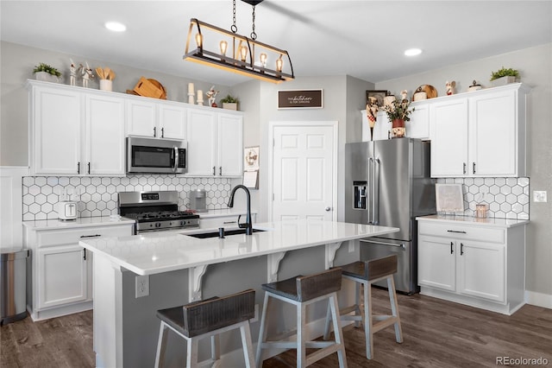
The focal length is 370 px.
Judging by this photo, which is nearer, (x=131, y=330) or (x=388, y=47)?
(x=131, y=330)

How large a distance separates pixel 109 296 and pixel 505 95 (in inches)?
160

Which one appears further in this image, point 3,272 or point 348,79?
point 348,79

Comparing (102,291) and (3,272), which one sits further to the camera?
(3,272)

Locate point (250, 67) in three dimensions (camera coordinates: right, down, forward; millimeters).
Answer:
(-187, -853, 2699)

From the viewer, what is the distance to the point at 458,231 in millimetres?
3898

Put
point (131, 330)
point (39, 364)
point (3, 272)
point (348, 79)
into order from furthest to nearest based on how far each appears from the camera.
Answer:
point (348, 79) → point (3, 272) → point (39, 364) → point (131, 330)

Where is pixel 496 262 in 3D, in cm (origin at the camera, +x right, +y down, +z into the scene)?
(218, 77, 363)

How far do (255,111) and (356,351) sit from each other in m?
3.37

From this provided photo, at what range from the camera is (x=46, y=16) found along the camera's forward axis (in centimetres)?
320

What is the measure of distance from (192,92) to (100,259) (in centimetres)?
311

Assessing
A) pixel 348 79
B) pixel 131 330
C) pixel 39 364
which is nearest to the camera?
pixel 131 330

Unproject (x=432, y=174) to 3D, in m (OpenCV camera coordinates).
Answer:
(1.89, -0.11, 4.43)

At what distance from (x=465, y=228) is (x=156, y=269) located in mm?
3342

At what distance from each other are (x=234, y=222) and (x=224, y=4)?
8.84ft

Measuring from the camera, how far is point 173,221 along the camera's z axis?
4191 mm

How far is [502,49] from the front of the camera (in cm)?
398

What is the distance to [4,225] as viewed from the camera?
12.1ft

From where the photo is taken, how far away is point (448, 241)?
13.0 ft

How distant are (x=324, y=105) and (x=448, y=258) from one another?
2410mm

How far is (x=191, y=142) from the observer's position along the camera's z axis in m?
4.75

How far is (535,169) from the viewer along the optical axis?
3891mm

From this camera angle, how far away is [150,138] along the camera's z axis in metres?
4.36
